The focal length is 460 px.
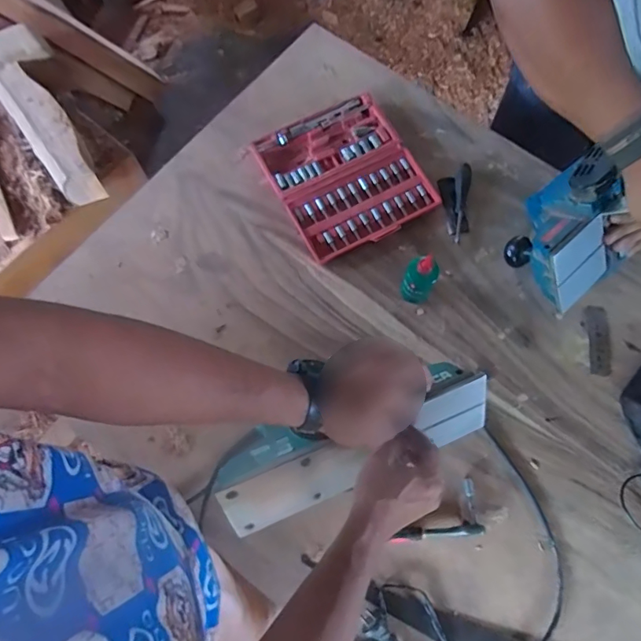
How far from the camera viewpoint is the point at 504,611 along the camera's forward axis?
0.58 meters

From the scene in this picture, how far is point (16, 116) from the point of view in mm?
1188

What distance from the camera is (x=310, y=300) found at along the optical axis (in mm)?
750

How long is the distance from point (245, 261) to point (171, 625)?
0.53m

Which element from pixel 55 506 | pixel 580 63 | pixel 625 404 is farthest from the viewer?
pixel 625 404

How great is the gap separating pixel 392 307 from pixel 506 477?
1.010ft

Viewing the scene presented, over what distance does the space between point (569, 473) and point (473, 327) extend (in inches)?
9.99

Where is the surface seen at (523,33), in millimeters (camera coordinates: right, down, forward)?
(217, -304, 511)

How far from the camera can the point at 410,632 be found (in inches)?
22.74

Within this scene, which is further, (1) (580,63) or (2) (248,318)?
(2) (248,318)

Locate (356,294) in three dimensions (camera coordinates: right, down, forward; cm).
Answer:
(6.0, -3.9, 75.4)

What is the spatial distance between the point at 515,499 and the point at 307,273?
18.27 inches

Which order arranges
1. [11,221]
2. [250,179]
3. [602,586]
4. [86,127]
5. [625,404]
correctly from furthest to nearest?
[86,127] → [11,221] → [250,179] → [625,404] → [602,586]

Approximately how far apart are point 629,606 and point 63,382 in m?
0.73

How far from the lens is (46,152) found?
1.12 meters

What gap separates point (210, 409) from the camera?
42.0 centimetres

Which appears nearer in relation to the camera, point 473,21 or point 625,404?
point 625,404

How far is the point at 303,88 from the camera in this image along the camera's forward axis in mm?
892

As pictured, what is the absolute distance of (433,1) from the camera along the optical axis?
1830mm

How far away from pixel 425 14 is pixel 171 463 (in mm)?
1885

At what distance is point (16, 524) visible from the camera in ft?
0.85

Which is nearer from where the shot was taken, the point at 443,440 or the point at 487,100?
the point at 443,440

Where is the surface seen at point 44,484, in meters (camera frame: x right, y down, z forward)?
(-0.181, 0.108, 0.304)
